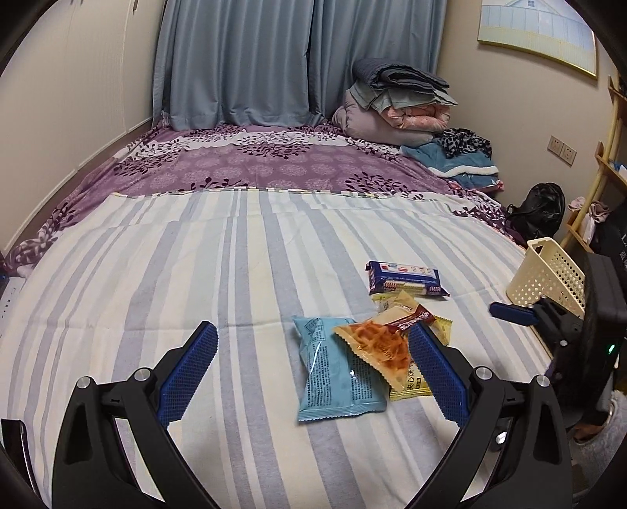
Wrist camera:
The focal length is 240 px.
Query: How much farther from the viewer is pixel (436, 175) than pixel (205, 242)? In centimeters, please.
Result: 68.0
Query: Tell me the distance from the camera to pixel (358, 410). In centimeters, please.
Result: 18.1
Query: Is pixel (253, 91) set back farther from the camera than pixel (214, 251)?
Result: Yes
Query: How far off is pixel (436, 175) from pixel (358, 410)? In centimeters, please.
Result: 118.4
Query: distance camera pixel (486, 187)
In centimeters, please.
Result: 101.5
